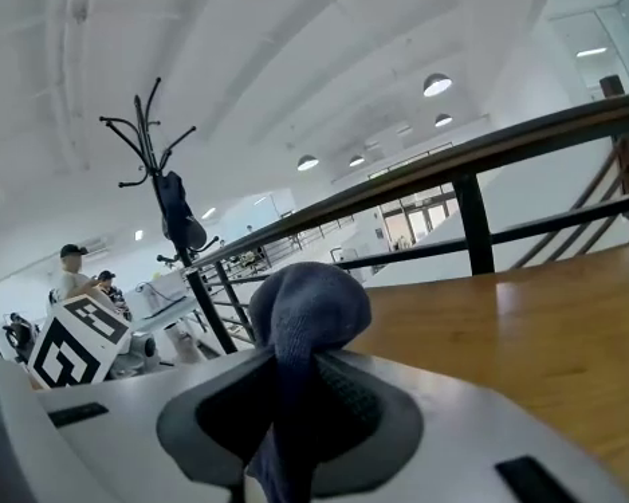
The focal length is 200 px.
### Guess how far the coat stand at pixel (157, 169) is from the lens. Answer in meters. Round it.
0.67

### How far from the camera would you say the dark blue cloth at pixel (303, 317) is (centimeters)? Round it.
10

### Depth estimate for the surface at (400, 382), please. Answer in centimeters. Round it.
7

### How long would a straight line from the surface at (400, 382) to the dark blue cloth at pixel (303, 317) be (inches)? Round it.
2

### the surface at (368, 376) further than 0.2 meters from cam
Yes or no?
No.

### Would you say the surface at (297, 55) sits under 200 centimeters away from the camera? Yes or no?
No.

